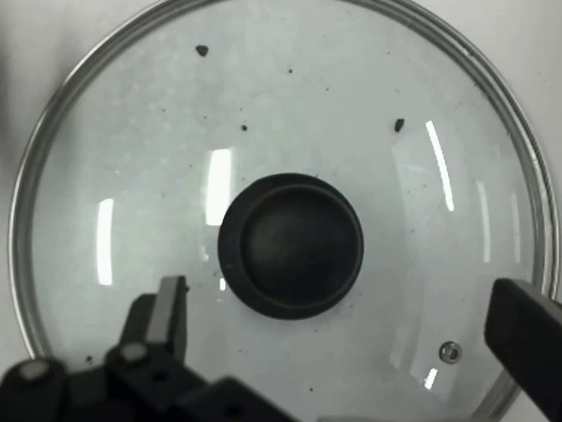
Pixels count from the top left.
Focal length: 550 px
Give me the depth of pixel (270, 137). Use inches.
It's 10.4 in away.
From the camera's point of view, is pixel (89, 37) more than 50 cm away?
No
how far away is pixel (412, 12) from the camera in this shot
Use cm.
Approximately 27.4 cm.
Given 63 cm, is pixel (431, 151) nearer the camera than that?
Yes
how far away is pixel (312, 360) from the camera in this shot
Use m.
Roughly 0.260 m from the viewpoint.
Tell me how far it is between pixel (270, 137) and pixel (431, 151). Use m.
0.076 m
